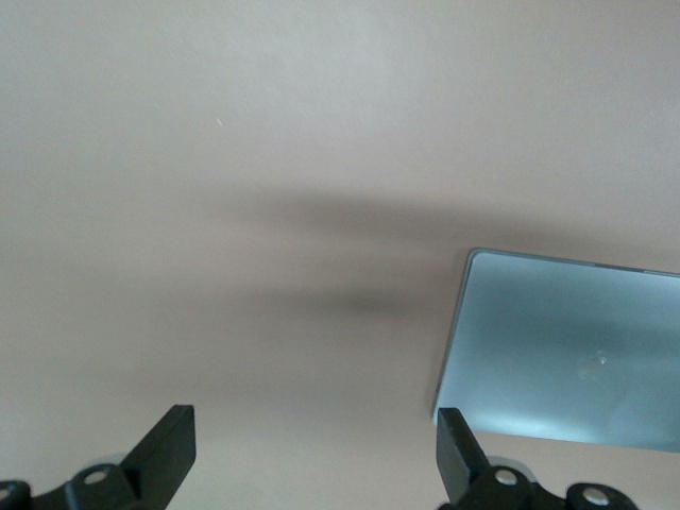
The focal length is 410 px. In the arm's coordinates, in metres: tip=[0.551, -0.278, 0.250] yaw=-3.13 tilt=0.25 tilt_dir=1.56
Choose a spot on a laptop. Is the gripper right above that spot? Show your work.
Laptop: pixel (563, 351)
Spot straight below the gripper: (333, 235)
Gap right in the image ≈ 0.246 m
Gap up in the image ≈ -0.134 m
Image right, in the arm's axes = (cos(yaw), sin(yaw)) = (cos(-3.13), sin(-3.13)) = (-1.000, -0.012)
Image up, in the arm's axes = (-sin(yaw), cos(yaw)) = (0.012, -1.000)
Move = gap right × image right + gap up × image up = 0.246 × (-1.000, -0.012) + (-0.134) × (0.012, -1.000) = (-0.248, 0.131) m
New position = tip + move = (0.551, -0.278) + (-0.248, 0.131) = (0.303, -0.147) m
Distance to move = √((-0.248)² + 0.131²) = 0.280 m
Lined up (within 0.02 m)? 0.280 ≥ 0.02, so no
